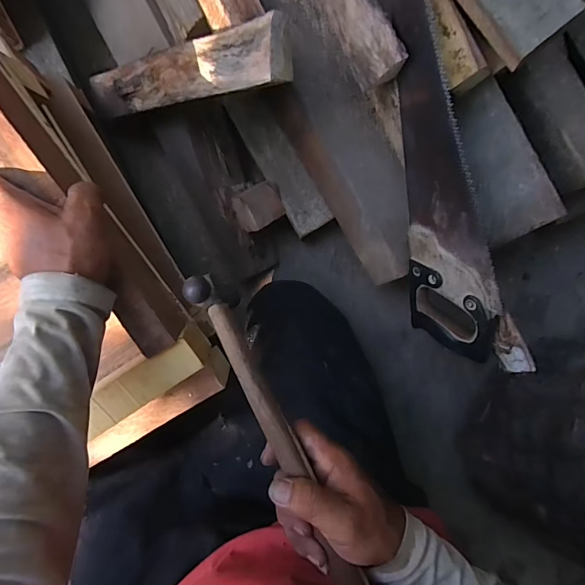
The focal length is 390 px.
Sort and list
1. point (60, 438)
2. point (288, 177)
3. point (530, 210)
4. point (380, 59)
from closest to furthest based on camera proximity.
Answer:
point (60, 438) → point (380, 59) → point (530, 210) → point (288, 177)

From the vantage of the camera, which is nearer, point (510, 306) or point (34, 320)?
point (34, 320)

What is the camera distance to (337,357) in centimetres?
49.4

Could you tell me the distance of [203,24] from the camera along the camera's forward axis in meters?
0.487

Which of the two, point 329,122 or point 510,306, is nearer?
point 329,122

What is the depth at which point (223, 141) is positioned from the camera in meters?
0.599

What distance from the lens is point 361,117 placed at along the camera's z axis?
1.735ft

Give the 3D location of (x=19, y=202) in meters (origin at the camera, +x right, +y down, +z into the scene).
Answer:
(-0.211, -0.069, 0.302)

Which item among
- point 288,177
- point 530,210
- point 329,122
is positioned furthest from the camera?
point 288,177

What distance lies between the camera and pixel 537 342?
0.646 m

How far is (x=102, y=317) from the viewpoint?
327mm

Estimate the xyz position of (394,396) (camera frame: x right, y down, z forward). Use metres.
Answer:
(0.176, 0.180, 0.661)

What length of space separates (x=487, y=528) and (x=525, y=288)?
402 millimetres

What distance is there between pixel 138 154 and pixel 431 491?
787 mm

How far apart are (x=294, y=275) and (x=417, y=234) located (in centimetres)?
24.6

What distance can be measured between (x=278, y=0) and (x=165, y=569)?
0.706 m

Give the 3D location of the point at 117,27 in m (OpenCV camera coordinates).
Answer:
(-0.256, -0.388, 0.571)

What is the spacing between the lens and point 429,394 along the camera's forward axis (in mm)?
695

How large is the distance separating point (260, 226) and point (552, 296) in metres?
0.506

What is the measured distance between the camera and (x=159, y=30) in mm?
525

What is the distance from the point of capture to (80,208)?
0.312 meters

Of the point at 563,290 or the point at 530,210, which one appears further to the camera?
the point at 563,290

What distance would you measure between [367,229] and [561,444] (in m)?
0.340
